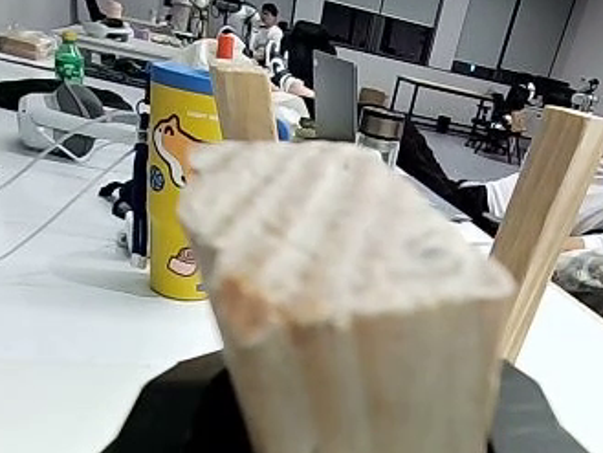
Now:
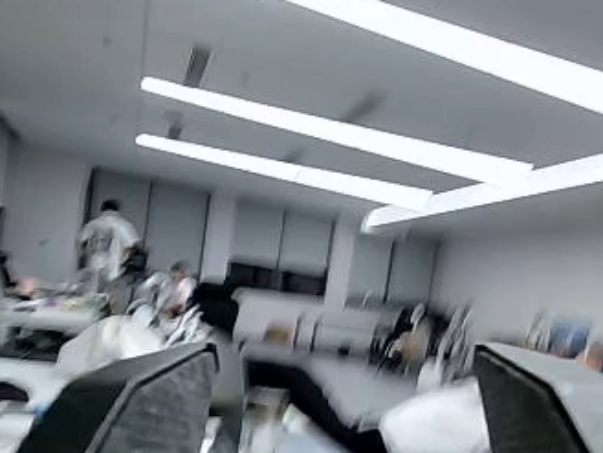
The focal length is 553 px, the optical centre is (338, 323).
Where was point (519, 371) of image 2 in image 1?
on the gripper
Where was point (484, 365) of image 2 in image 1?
on the gripper
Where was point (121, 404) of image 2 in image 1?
on the gripper
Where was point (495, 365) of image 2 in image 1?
on the gripper
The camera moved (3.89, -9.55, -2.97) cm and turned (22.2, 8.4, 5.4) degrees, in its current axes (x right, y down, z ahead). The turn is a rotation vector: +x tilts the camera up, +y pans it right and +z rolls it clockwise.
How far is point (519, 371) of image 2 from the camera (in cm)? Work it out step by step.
In image 1: it moves with the camera, so can't triangulate
Depth ≈ 7.8 cm
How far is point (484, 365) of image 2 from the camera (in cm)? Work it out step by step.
In image 1: it moves with the camera, so can't triangulate
Depth ≈ 9.2 cm
